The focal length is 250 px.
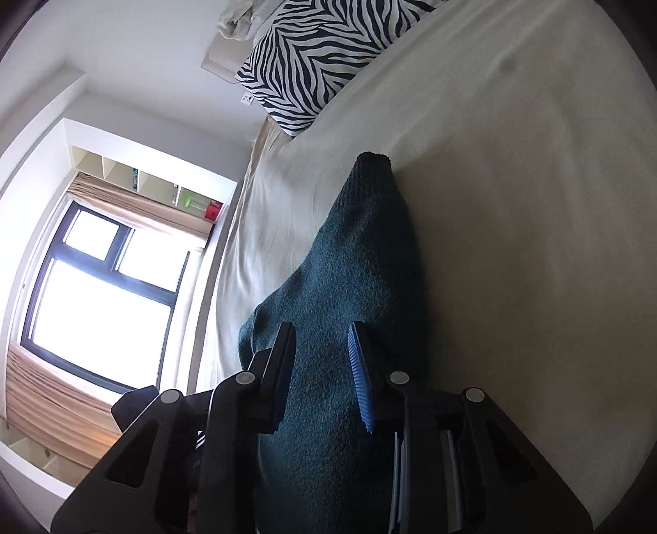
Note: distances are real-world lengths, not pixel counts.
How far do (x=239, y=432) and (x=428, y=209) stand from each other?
0.17 metres

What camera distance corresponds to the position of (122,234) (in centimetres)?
201.0

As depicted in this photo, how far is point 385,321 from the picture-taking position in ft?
0.40

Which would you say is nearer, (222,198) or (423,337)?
(423,337)

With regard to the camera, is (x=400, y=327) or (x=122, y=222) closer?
(x=400, y=327)

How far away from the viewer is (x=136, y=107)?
4.729 feet

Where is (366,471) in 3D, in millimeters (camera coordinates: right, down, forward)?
(22, 99, 87)

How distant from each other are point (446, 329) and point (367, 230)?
79 mm

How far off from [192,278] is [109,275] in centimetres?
91.9

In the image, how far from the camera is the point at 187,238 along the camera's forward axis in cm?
223.5

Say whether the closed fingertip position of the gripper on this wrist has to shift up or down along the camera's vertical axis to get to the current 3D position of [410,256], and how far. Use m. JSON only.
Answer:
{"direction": "up", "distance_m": 0.040}

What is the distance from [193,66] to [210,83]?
0.21 metres

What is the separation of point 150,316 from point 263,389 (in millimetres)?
2597

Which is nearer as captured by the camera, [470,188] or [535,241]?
[535,241]

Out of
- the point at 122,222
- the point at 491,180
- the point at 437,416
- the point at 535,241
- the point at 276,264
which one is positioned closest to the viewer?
the point at 437,416

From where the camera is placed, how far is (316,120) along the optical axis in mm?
470

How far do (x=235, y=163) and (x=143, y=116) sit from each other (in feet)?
3.24

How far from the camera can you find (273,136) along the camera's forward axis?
33.85 inches

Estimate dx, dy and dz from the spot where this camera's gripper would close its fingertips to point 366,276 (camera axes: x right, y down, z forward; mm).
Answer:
(26, -28, 16)

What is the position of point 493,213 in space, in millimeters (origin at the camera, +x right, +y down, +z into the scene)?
(98, -28, 116)

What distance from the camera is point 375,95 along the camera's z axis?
29.1 centimetres

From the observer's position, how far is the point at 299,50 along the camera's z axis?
0.36m

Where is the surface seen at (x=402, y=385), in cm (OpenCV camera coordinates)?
(2.7, 4.1, 7.3)

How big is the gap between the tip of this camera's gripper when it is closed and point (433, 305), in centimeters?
6.6

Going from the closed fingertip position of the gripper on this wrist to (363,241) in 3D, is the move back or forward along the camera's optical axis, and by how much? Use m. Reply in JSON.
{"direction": "forward", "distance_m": 0.029}

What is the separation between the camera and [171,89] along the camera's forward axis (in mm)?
1376

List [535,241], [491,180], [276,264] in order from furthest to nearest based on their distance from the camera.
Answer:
[276,264] > [491,180] > [535,241]
